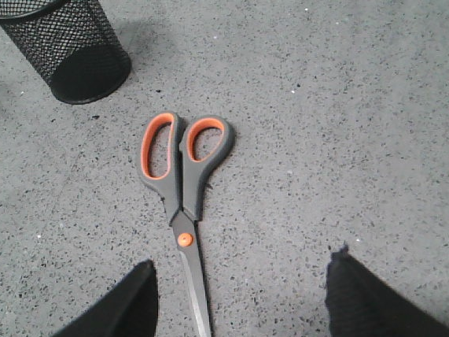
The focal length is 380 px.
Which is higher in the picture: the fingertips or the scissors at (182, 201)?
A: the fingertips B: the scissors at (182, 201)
B
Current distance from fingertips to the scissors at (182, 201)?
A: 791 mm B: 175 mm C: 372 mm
B
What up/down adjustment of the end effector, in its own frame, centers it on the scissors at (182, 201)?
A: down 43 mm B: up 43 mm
A
